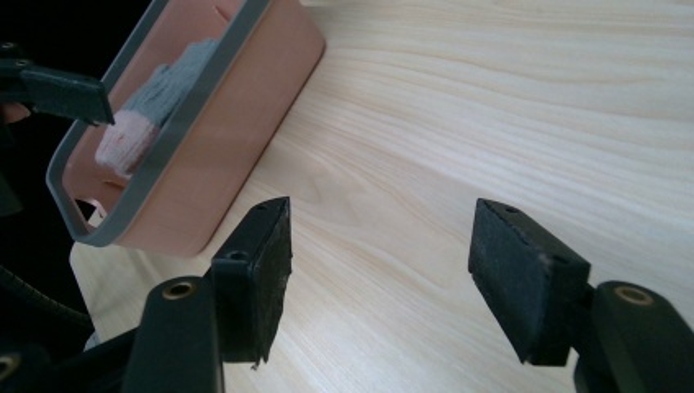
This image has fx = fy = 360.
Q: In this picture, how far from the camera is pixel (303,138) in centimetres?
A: 30.6 cm.
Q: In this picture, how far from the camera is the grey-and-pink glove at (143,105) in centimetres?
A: 32.0 cm.
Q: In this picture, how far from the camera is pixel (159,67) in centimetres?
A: 36.1 cm.
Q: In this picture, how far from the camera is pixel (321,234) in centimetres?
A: 25.7 cm.
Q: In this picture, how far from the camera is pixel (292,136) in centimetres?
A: 31.5 cm.
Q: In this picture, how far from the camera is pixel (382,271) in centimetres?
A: 22.1 cm.
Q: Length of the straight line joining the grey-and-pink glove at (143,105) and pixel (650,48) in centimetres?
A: 36.9 cm.
